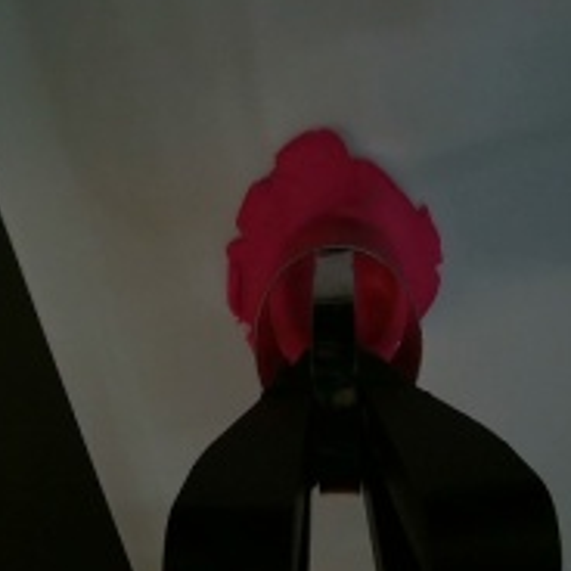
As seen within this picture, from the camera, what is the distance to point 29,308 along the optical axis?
8.61 inches

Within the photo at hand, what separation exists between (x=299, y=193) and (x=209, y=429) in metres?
0.096

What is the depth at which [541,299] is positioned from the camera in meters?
0.200

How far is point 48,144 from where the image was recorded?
0.198m

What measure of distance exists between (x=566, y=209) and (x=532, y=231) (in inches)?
0.55

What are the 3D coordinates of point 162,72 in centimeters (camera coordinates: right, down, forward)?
(-4.6, -6.0, 18.8)

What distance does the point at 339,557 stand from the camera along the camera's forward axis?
241 mm

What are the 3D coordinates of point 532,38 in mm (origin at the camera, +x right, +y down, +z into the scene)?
(90, -67, 175)

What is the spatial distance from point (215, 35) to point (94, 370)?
123 millimetres

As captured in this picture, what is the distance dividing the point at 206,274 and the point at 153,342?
0.117 feet

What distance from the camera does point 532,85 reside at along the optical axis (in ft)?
0.586

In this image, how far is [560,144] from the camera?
18.3cm

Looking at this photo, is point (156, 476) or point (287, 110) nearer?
point (287, 110)

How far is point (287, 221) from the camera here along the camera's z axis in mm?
192

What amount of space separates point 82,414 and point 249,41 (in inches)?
5.83

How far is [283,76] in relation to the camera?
18.5cm

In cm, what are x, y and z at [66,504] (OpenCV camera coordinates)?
(-11.1, 8.3, 24.6)

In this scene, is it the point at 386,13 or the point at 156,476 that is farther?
the point at 156,476

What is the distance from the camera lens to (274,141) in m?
0.192

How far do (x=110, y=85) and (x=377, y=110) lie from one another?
0.336 ft
